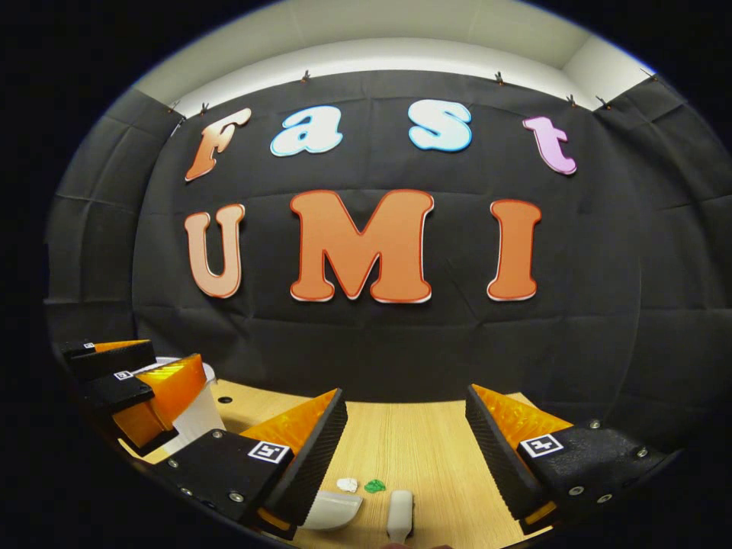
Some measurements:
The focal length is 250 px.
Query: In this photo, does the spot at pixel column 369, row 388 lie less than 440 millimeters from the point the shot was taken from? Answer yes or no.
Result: No
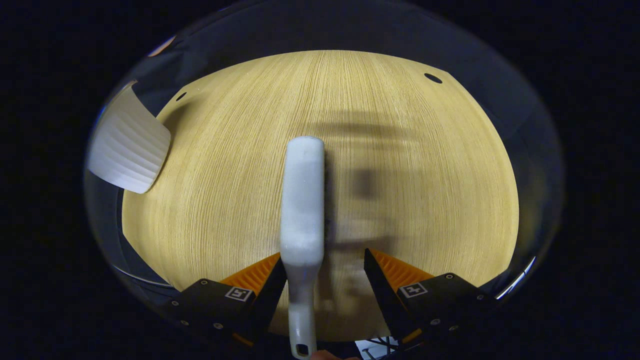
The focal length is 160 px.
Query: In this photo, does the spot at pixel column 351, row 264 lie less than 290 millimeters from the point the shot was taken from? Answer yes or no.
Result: Yes
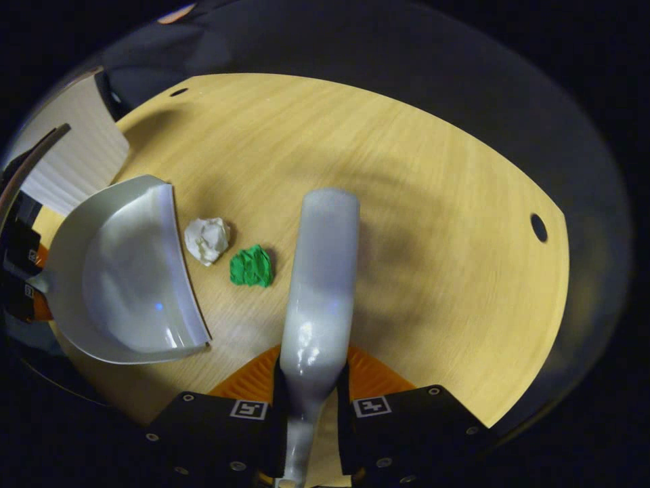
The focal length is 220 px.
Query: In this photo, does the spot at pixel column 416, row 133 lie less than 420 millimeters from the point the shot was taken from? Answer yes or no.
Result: Yes
